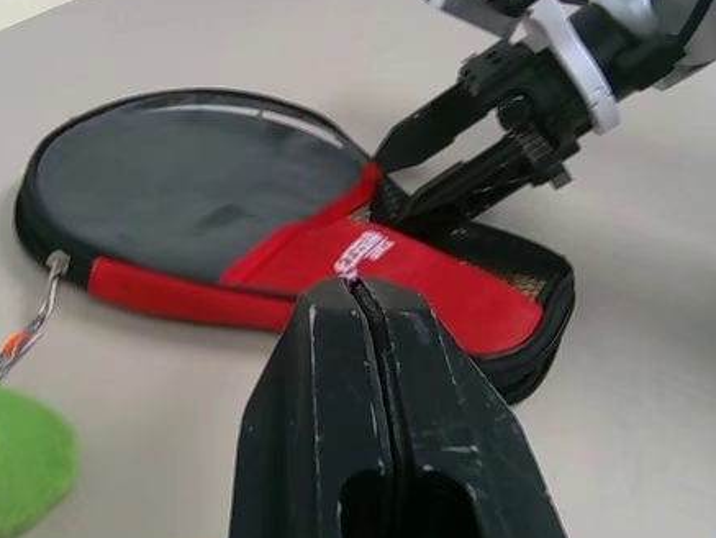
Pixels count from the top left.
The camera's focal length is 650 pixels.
the depth at the spot at pixel (277, 232)? about 0.310 meters
How far off is the spot at pixel (169, 232) from the spot at pixel (246, 309)? about 0.069 meters
what is distance of the spot at pixel (246, 309) to the camera about 0.270 meters
Depth order question: does the spot at pixel (459, 284) come after the spot at pixel (297, 163) going away from the camera? True or false? false
Which of the two, the spot at pixel (169, 232) or the spot at pixel (328, 430), is further from the camera? the spot at pixel (169, 232)
The spot at pixel (277, 232) is how far from the spot at pixel (459, 284)? about 0.089 meters
distance camera the spot at pixel (448, 100) about 0.339 meters
